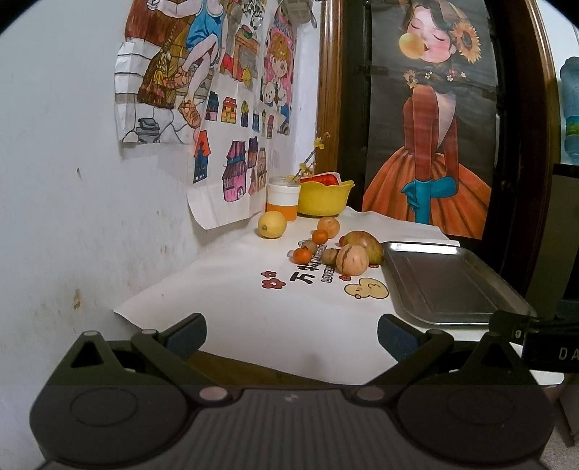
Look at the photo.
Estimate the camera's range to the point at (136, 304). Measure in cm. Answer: 25.4 centimeters
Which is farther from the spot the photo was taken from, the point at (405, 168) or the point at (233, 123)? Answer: the point at (405, 168)
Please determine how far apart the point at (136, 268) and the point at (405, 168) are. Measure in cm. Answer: 103.5 centimeters
